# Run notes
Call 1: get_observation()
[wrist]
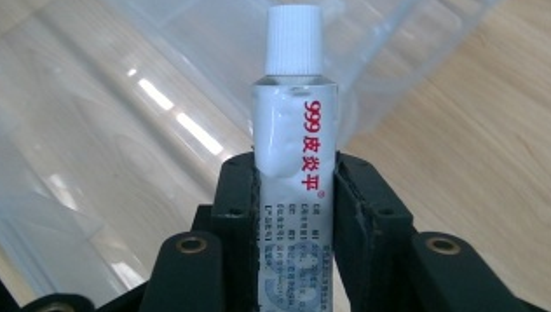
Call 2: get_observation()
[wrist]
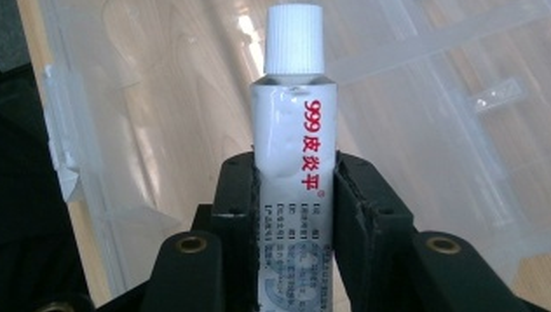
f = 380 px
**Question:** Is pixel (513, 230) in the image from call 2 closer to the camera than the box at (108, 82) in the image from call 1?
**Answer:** yes

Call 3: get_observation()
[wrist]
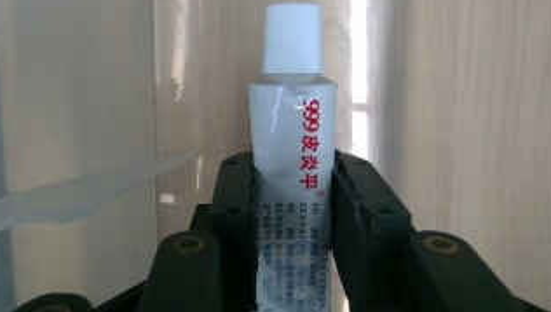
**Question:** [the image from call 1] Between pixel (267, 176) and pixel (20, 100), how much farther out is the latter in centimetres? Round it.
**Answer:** 22

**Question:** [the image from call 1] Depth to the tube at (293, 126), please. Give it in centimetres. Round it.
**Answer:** 9

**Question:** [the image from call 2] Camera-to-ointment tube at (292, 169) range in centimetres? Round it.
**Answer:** 9

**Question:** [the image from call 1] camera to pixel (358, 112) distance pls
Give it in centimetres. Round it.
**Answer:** 32

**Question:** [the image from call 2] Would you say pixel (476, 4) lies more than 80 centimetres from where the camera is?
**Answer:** no

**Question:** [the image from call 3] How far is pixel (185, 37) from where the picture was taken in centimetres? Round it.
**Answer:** 14

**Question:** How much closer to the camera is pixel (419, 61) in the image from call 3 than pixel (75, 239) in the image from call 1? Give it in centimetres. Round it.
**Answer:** 13

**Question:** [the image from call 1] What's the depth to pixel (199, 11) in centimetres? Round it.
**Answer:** 36

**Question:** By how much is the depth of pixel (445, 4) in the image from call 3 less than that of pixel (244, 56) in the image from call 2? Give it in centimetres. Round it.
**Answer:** 17

